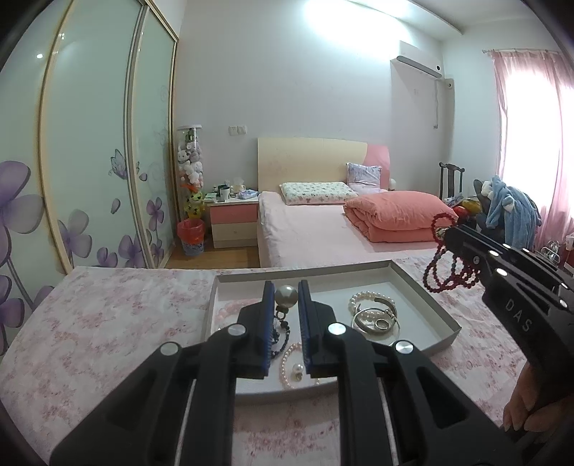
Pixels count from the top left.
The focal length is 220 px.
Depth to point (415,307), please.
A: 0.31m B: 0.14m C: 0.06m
A

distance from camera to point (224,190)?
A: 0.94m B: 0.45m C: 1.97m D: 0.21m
C

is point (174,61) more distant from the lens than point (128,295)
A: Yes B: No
A

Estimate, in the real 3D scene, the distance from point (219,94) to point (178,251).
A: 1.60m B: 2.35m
A

